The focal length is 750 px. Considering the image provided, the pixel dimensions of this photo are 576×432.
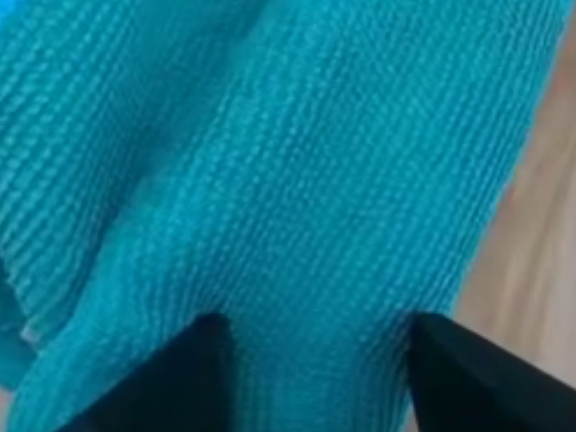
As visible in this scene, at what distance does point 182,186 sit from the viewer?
0.11 meters

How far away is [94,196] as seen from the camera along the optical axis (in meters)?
0.11

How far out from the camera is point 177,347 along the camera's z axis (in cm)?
9.2

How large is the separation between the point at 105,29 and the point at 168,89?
0.53 inches

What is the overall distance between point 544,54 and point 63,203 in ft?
0.29

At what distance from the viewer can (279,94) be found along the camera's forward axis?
0.375 feet

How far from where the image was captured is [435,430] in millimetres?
94

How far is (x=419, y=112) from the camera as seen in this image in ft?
0.40

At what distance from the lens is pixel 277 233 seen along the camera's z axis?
0.363ft

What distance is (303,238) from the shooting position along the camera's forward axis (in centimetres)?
11.2

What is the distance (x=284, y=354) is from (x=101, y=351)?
2.6cm

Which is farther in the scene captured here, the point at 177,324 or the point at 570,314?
the point at 570,314

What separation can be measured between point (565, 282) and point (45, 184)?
94 mm

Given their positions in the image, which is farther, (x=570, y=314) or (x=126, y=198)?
(x=570, y=314)

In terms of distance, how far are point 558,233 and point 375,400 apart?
54mm

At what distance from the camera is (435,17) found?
0.422 feet

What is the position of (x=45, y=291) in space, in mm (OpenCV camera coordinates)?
(-34, 10, 102)

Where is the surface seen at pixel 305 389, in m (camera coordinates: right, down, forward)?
(0.002, 0.025, 0.108)

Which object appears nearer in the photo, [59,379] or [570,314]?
[59,379]

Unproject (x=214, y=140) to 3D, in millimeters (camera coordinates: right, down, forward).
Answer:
(-11, -11, 110)
